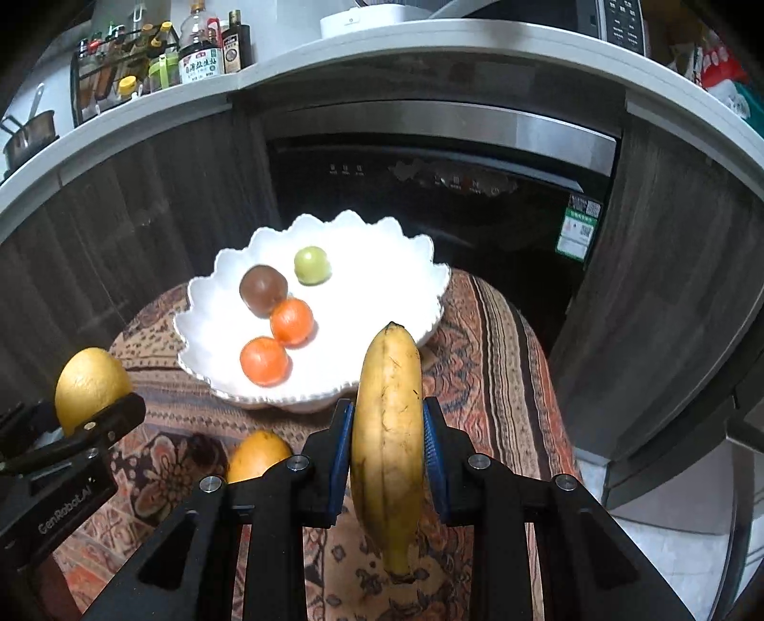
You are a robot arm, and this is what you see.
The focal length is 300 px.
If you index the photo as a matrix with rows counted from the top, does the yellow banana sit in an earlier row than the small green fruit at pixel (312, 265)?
No
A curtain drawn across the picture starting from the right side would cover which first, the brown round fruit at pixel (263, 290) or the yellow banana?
The yellow banana
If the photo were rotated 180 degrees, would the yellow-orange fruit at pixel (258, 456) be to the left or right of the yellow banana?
Right
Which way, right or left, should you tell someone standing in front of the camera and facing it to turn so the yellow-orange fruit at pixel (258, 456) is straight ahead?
Right
